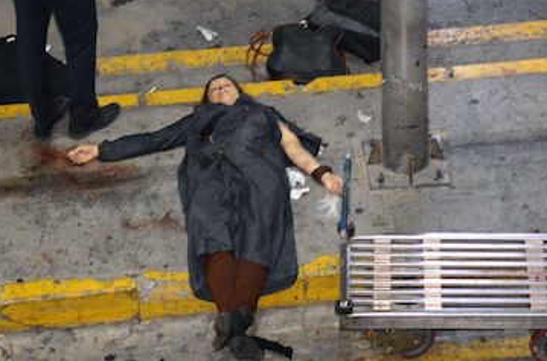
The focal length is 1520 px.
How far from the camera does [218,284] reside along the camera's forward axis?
6.31m

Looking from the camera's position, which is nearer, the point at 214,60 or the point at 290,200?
the point at 290,200

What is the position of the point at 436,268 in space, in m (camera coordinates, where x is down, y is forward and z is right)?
(0.36, 6.22, 0.67)

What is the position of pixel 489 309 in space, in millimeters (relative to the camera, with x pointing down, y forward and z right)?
(511, 5997, 852)

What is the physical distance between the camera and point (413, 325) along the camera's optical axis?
602 centimetres

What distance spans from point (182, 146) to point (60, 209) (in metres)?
0.63

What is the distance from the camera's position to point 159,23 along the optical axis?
333 inches

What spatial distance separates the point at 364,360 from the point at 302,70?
1.87 meters

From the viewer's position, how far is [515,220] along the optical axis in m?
6.71

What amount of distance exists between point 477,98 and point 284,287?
5.29 feet

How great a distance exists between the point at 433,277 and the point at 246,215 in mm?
841

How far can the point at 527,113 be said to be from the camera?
7.30 meters

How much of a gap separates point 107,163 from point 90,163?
8 cm

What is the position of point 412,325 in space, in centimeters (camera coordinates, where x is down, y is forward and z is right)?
(57, 602, 55)

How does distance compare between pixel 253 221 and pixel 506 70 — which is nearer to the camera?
pixel 253 221

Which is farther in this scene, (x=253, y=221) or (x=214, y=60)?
(x=214, y=60)

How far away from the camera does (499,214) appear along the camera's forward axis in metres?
6.75

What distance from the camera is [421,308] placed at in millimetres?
6041

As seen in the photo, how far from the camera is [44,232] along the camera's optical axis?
270 inches

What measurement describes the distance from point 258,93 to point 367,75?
0.56 meters

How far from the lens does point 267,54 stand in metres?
7.98
